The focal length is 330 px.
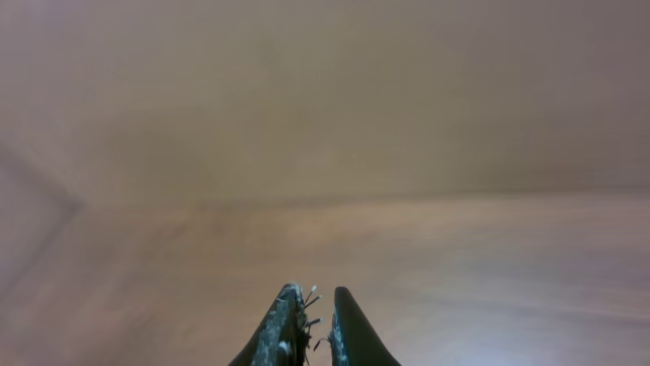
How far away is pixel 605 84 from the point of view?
13.16 inches

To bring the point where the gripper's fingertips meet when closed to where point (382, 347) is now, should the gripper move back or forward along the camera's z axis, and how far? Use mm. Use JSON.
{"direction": "back", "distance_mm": 32}

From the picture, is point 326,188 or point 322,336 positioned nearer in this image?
point 322,336

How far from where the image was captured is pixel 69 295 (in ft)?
2.41

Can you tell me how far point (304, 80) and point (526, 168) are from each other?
0.32 meters

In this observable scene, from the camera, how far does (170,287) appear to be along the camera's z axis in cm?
63.1

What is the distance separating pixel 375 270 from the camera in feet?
1.61

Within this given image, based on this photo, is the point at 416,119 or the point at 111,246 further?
the point at 111,246

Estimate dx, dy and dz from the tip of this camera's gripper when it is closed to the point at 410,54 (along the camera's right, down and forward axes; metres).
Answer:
(0.098, -0.175, 0.267)

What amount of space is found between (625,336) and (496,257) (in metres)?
0.14

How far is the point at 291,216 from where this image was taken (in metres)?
0.63

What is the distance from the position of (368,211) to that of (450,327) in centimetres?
22.3

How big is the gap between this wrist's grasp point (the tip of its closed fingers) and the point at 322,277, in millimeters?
440

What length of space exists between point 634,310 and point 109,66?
0.74 metres

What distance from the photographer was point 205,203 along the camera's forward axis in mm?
752

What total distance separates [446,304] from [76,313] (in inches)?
28.90

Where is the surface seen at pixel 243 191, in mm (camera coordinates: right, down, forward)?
(-160, 21, 669)

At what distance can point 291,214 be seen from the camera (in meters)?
0.63

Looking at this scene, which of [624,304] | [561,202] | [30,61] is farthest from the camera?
[30,61]

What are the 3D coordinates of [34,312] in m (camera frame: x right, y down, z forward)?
(-0.654, 0.298, 0.741)

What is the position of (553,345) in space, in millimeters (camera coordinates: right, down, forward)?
(252, 179, 356)

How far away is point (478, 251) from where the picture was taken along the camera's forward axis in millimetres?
452

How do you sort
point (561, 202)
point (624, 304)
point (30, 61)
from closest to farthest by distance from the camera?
point (624, 304) → point (561, 202) → point (30, 61)

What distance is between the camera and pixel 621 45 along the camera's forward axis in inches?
11.97

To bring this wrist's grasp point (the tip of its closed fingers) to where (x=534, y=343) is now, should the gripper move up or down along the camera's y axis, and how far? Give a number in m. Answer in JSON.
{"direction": "down", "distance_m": 0.145}

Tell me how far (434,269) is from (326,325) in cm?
17.1

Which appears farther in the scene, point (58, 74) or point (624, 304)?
point (58, 74)
